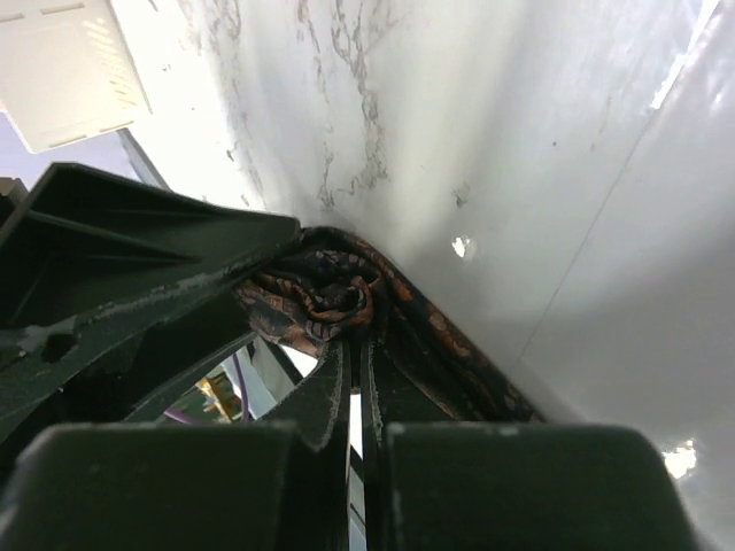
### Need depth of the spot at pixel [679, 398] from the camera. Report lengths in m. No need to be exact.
0.07

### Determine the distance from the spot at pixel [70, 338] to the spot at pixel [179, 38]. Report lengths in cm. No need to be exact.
16

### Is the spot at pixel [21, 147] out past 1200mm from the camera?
no

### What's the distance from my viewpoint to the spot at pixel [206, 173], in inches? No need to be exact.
11

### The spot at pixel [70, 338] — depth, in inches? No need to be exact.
5

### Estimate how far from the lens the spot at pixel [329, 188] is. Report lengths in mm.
148

